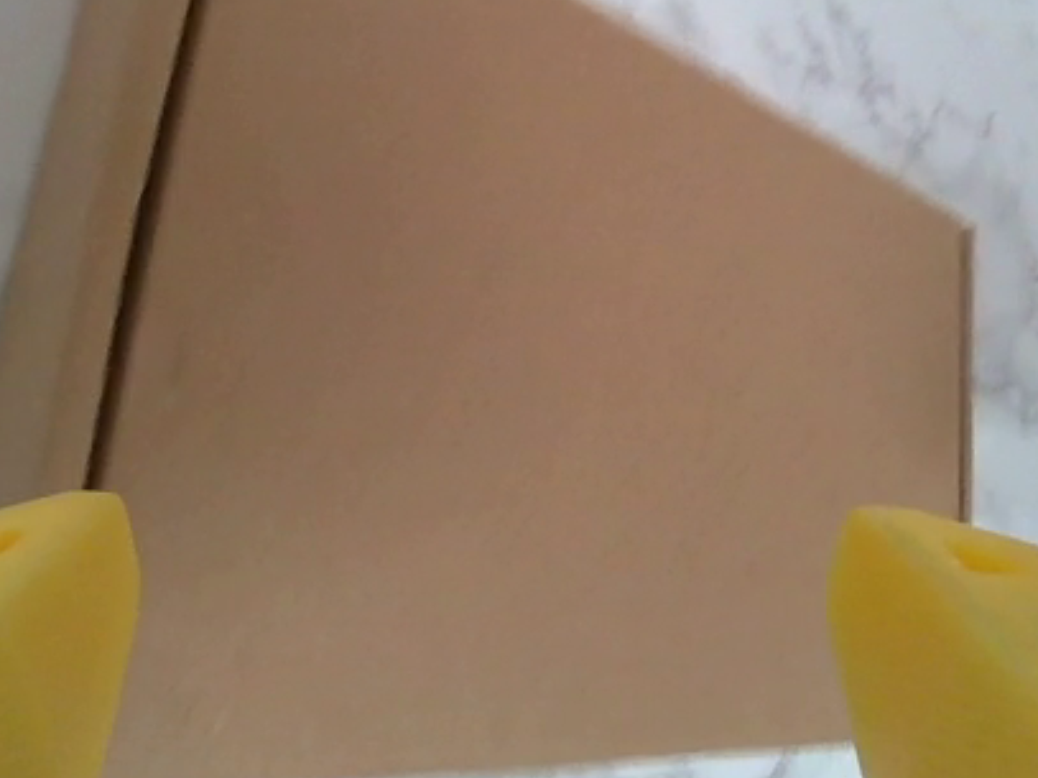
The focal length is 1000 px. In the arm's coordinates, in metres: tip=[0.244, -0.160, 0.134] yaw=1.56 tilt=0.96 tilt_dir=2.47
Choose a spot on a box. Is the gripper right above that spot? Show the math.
Box: at (488, 358)
Where the gripper would land: (168, 502)
Offset right in the picture ≈ 0.063 m
Offset up in the picture ≈ 0.025 m
Picture right, in the arm's axes = (cos(yaw), sin(yaw)) = (cos(1.56), sin(1.56)) = (0.011, 1.000)
Picture up, in the arm's axes = (-sin(yaw), cos(yaw)) = (-1.000, 0.011)
Move = offset right × picture right + offset up × picture up = 0.063 × (0.011, 1.000) + 0.025 × (-1.000, 0.011) = (-0.024, 0.063) m
Goal = tip + move = (0.244, -0.160) + (-0.024, 0.063) = (0.220, -0.097) m
Length of the move = √((-0.024)² + 0.063²) = 0.067 m
Lined up (within 0.02 m)? 0.067 ≥ 0.02, so no
